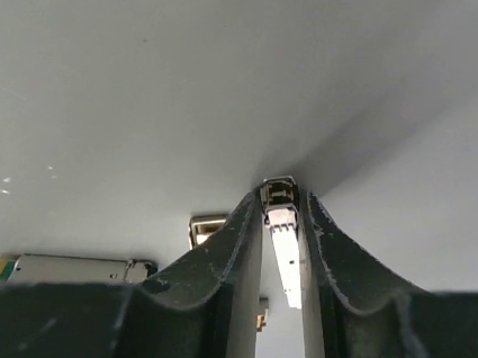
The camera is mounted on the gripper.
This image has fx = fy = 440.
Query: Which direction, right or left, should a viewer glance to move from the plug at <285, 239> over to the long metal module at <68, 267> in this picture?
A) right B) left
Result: B
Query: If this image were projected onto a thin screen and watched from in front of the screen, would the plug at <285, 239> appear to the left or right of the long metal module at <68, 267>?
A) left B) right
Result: B
